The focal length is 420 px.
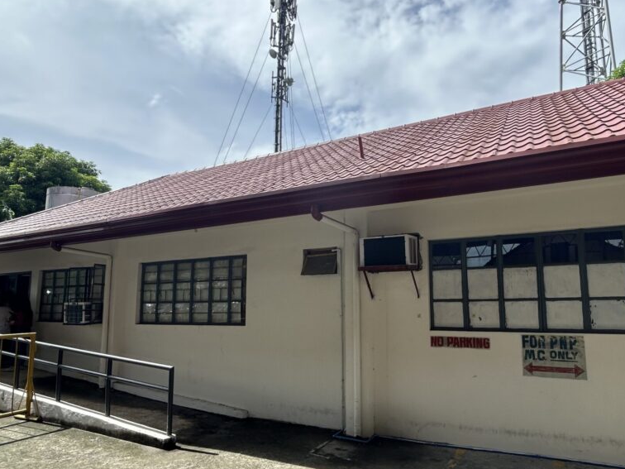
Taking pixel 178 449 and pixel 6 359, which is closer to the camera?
pixel 178 449

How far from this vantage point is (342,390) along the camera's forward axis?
540cm

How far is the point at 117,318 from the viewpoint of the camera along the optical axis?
26.4 feet

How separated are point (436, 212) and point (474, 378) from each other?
79.1 inches

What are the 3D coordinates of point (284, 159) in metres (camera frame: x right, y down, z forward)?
(-0.57, -1.65, 9.54)

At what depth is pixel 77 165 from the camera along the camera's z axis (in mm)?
25508

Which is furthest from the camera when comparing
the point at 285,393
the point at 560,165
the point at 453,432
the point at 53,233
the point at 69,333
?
the point at 69,333

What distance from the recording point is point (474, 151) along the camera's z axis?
4341 mm

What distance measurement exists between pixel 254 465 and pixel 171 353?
3.42 meters

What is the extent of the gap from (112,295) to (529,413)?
23.9 ft

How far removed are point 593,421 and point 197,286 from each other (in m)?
5.79

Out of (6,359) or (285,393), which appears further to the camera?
(6,359)

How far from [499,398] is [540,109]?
14.1 ft

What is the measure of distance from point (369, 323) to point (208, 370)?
2967 millimetres

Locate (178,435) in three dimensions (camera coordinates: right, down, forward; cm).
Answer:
(-168, 258, 537)

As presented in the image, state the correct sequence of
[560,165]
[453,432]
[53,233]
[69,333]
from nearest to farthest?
[560,165] → [453,432] → [53,233] → [69,333]

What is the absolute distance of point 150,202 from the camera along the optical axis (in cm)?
812

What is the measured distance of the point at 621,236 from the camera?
4.12m

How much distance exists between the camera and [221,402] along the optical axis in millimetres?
6492

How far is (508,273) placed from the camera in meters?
4.61

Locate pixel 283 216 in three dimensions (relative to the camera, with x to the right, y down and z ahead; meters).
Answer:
(-0.33, -0.21, 5.13)

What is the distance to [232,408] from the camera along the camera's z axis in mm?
6261

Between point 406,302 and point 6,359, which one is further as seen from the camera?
point 6,359
